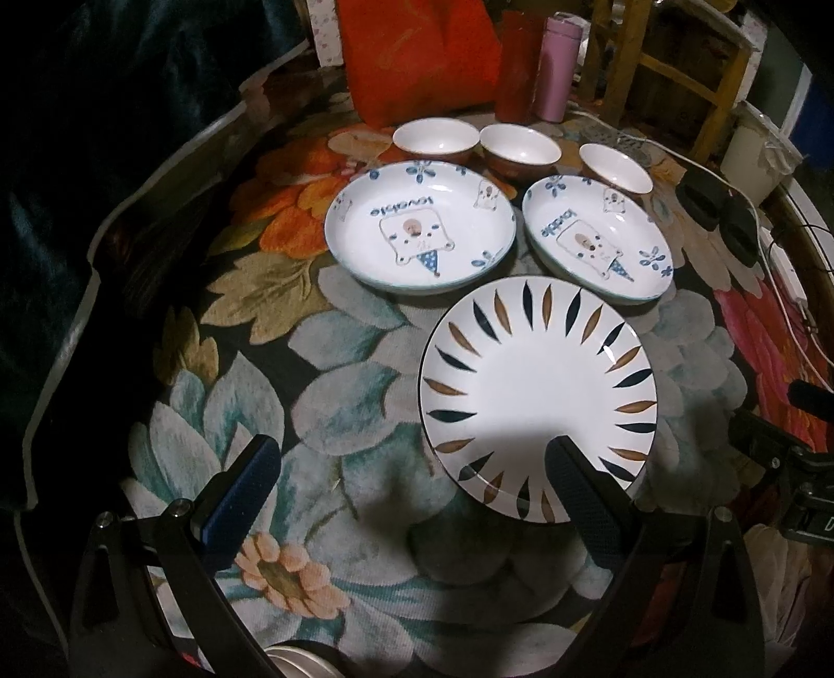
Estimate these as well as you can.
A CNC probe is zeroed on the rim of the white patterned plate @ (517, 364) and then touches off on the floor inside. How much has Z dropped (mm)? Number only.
27

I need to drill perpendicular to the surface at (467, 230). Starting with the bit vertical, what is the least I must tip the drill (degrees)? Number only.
4

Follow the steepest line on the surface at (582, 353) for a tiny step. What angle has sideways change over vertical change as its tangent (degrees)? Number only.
80

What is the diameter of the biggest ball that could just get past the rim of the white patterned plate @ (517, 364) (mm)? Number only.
187

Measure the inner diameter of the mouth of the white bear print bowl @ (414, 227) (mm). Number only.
177

